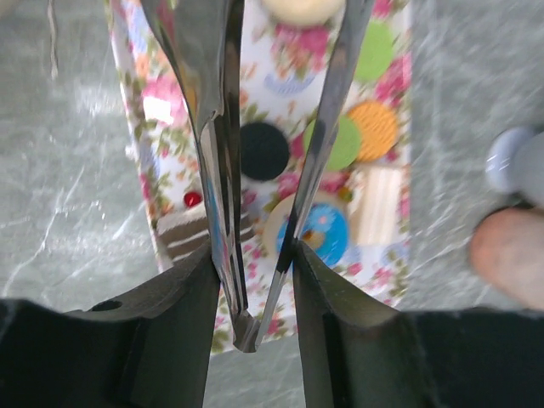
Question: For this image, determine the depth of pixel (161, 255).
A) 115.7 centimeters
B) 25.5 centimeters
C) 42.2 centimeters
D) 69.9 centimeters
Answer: B

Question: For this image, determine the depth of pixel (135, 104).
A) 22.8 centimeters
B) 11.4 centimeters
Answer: A

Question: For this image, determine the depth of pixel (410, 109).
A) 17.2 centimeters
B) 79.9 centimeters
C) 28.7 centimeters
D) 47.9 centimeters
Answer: C

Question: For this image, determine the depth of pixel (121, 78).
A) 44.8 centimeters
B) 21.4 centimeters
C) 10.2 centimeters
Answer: B

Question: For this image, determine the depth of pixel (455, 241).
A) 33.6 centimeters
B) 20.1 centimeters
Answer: A

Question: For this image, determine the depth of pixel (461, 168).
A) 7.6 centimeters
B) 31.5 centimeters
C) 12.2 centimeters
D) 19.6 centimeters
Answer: B

